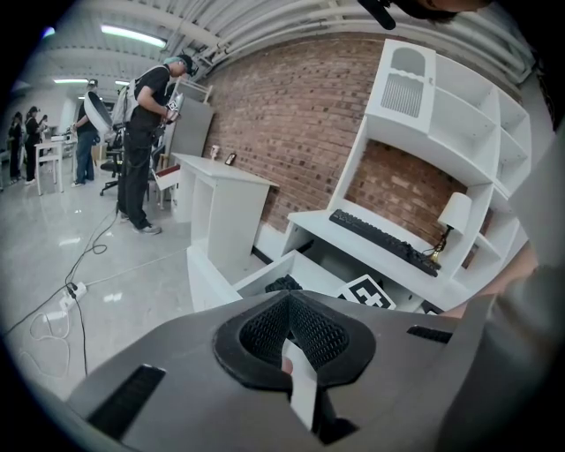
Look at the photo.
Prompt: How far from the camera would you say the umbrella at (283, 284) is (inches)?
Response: 11.2

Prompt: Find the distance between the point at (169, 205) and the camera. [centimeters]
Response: 153.7

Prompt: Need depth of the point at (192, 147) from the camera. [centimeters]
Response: 158.2

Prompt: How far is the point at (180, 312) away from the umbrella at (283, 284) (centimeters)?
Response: 76.9

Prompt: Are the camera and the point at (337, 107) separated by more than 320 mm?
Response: yes

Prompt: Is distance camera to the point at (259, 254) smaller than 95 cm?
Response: no

